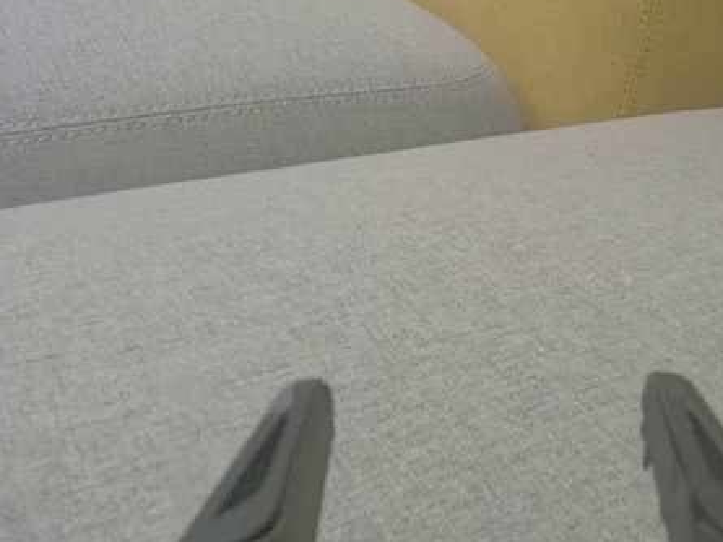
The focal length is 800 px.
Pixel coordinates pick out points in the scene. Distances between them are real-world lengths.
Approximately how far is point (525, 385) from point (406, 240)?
79mm

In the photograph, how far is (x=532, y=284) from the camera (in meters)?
0.223

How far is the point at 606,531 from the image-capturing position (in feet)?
0.474

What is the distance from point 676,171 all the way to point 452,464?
0.667ft

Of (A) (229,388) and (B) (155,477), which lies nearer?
(B) (155,477)

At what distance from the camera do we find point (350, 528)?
14.6 centimetres

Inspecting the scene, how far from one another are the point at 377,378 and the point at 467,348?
0.025 meters

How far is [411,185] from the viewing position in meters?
0.290

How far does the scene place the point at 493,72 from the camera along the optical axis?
584 mm

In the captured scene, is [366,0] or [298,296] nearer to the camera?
[298,296]

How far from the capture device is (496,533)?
0.145 metres

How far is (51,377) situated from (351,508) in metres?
0.078

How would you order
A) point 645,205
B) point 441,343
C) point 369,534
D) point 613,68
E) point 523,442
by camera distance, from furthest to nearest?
point 613,68 > point 645,205 > point 441,343 > point 523,442 > point 369,534

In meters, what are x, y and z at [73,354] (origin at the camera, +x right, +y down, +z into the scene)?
(-0.066, 0.020, 0.194)

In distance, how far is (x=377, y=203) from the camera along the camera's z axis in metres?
0.276

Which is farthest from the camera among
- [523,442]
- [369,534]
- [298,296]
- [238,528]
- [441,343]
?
[298,296]

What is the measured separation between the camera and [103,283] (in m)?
0.224

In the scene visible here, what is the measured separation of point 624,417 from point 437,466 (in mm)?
46

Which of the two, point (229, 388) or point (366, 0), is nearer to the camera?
point (229, 388)

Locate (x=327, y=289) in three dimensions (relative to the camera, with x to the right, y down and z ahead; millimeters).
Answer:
(-9, 5, 220)

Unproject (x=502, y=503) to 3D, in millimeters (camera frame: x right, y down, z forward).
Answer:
(28, 46, 151)

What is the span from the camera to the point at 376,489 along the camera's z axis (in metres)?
0.155

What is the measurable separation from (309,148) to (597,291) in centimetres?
29.2
